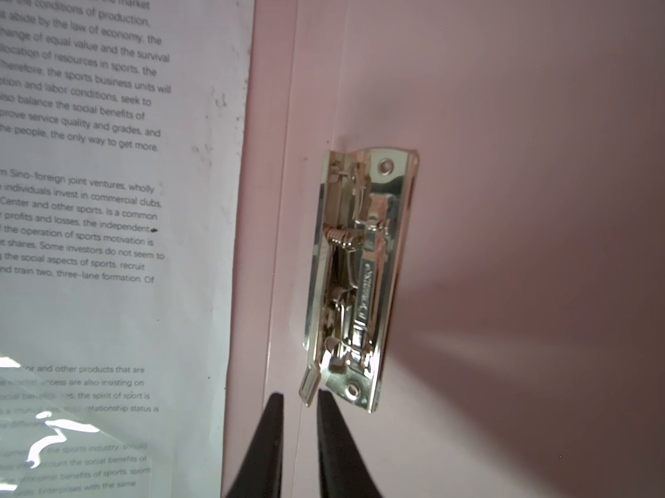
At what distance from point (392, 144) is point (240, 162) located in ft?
0.237

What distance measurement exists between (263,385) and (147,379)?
63 millimetres

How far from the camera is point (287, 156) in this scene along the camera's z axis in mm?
135

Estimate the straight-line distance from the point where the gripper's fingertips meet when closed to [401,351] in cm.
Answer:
4.8

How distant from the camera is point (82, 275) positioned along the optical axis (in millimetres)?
120

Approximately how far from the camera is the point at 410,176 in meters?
0.101

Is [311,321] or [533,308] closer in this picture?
[533,308]

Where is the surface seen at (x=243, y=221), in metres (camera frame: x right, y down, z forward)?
(-0.047, -0.013, 0.140)

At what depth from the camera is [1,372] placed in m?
0.117

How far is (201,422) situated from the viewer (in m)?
0.151

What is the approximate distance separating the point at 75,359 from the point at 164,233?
0.250ft

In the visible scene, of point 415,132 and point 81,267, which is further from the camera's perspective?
point 81,267

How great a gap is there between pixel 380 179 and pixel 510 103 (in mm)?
42

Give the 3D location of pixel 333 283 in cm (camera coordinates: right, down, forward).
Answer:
(-0.1, 1.5, 12.7)

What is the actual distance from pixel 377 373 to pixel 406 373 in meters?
0.012

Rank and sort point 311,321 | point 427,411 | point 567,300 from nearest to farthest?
point 567,300
point 427,411
point 311,321

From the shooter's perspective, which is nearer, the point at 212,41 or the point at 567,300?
the point at 567,300

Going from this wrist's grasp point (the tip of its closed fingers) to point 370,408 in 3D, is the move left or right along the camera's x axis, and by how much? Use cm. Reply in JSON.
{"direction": "right", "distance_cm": 2.9}

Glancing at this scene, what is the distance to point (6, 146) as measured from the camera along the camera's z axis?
0.103 m

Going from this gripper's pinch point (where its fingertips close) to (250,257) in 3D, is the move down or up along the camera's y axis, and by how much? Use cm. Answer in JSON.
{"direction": "up", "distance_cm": 4.6}

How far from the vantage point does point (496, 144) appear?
8.2 cm

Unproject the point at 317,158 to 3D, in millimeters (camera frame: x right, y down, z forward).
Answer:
(-8, -38, 127)

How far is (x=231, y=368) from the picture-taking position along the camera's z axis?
15.5 centimetres

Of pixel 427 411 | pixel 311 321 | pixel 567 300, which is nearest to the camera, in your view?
pixel 567 300

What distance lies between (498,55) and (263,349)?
15.5cm

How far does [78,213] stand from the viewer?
0.376 ft

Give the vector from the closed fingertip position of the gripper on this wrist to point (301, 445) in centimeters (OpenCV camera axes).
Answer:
(-0.4, 4.6, 5.2)
